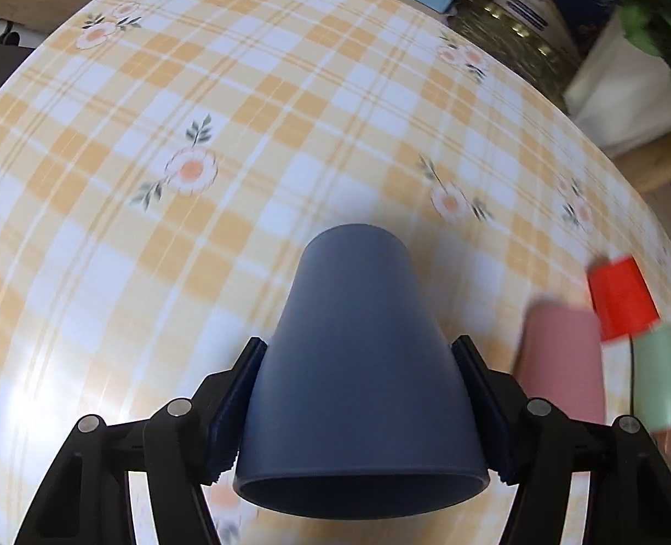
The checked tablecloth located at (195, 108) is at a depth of 18.4 cm.
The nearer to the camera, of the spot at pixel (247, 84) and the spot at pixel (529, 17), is the spot at pixel (247, 84).
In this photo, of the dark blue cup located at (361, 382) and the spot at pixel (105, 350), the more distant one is the spot at pixel (105, 350).
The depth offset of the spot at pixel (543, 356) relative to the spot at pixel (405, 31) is -8.5 cm.
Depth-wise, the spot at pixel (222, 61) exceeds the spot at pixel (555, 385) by 4.4 cm.
